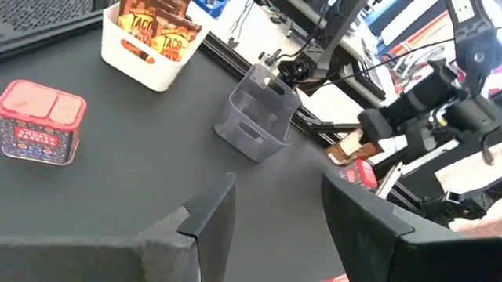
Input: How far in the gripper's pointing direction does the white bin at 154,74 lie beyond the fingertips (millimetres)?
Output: 346 mm more.
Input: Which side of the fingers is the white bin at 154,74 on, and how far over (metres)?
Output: 0.179 m left.
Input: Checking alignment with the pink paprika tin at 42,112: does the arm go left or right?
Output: Should be left.
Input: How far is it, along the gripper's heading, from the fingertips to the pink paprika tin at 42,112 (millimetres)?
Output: Approx. 149 mm.
